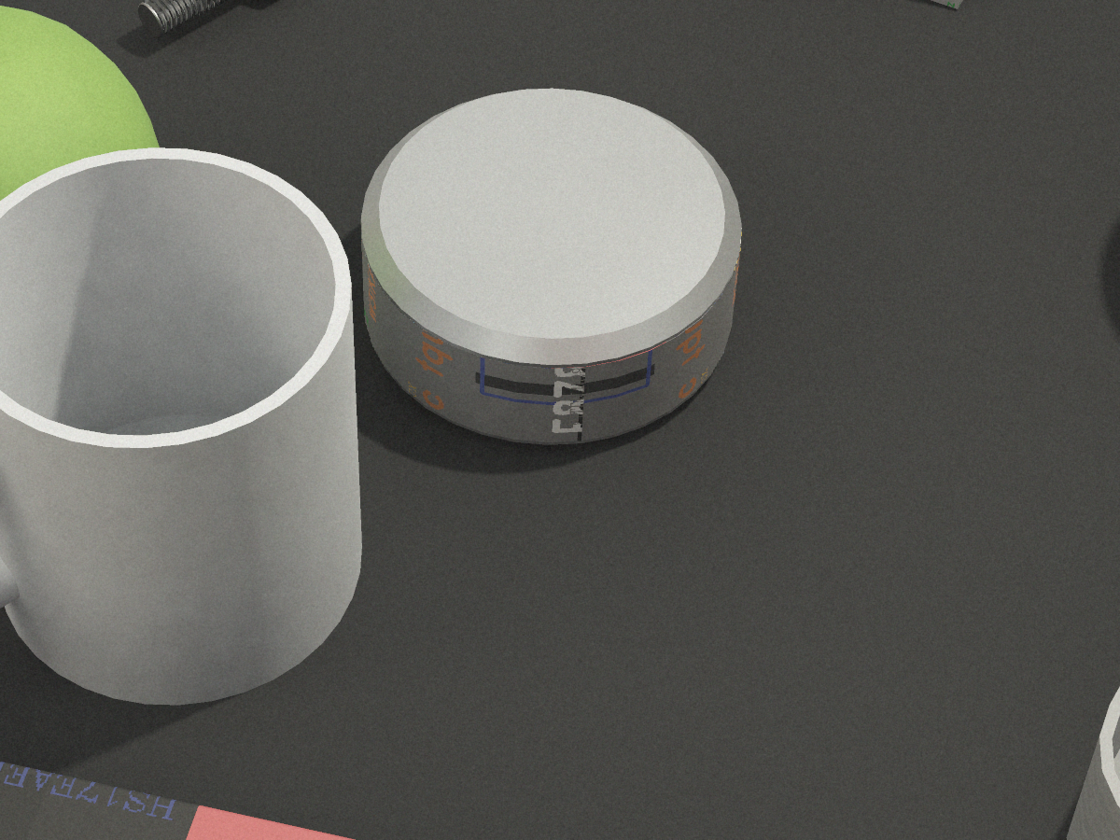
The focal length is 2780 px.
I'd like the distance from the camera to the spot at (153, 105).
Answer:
68.5 cm
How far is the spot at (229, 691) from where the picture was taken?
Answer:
57.3 cm
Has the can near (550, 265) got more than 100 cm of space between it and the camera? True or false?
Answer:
false
